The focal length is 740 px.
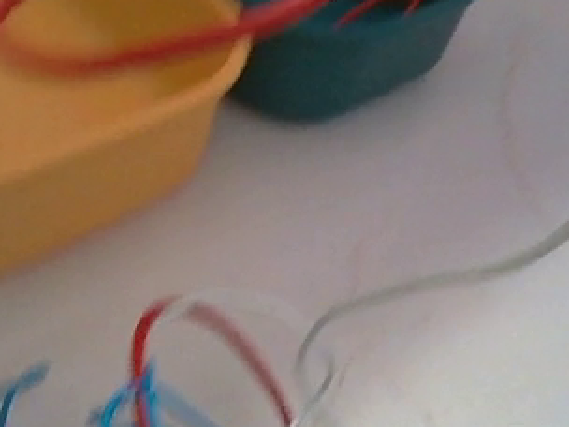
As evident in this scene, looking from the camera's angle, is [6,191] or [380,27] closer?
[6,191]

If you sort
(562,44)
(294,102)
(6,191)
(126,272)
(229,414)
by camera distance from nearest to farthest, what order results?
(6,191)
(229,414)
(126,272)
(294,102)
(562,44)

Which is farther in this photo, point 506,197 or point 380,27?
point 506,197

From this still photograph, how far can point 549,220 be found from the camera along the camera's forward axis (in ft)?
1.143

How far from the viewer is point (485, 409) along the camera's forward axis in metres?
0.272

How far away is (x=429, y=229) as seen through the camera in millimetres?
328

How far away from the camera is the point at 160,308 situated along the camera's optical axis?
0.890ft

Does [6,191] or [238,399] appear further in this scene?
[238,399]

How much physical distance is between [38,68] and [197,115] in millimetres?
109

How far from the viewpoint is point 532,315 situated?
306mm

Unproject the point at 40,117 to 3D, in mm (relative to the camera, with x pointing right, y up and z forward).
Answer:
(-102, 41, 321)

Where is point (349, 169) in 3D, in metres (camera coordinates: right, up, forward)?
(0.031, 0.020, 0.342)

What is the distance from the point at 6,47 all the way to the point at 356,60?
159mm

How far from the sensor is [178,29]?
0.320 m

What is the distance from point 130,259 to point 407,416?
11.9 cm

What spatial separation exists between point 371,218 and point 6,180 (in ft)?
0.523

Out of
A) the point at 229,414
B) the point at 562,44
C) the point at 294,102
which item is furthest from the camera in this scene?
the point at 562,44

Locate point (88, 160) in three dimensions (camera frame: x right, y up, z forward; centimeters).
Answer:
(-6.1, 1.7, 24.1)

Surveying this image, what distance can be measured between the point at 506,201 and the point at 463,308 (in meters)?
0.075

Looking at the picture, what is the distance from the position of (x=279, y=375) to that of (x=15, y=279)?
9.9 centimetres

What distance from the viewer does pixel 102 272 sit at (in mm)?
280

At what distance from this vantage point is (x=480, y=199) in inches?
13.71

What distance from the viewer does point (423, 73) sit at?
1.330 ft
